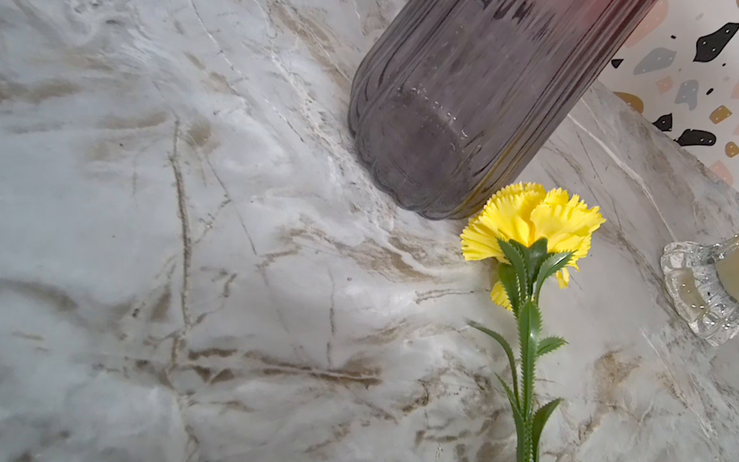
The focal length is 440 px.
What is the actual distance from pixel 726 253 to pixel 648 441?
17.0cm

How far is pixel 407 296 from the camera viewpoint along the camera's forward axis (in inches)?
8.55

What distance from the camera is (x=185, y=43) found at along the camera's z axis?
231 millimetres

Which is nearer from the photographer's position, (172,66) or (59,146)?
(59,146)

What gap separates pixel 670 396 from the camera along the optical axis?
0.914 ft

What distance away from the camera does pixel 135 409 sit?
0.477 ft

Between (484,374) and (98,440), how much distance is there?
0.536 feet

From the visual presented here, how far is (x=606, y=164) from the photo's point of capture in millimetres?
388

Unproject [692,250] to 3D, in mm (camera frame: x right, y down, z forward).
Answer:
(274, 16, 353)

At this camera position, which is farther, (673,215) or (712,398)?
(673,215)

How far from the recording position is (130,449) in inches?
5.49

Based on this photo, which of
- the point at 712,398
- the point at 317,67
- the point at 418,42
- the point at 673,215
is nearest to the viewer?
the point at 418,42

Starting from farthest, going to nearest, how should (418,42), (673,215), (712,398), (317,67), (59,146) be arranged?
(673,215)
(712,398)
(317,67)
(418,42)
(59,146)

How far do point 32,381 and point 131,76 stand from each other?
0.124 meters

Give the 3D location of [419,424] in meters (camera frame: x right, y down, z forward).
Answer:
(0.022, 0.081, 0.186)

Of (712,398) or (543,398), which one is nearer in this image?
(543,398)

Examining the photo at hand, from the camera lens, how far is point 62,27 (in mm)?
205

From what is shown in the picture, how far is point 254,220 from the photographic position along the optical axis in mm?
200

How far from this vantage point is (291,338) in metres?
0.180

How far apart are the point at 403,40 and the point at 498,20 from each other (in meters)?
0.044

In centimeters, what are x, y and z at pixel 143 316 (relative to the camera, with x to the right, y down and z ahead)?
(-7.9, 2.9, 16.1)

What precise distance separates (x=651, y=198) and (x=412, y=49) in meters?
0.316

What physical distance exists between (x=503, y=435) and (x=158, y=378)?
0.154 metres
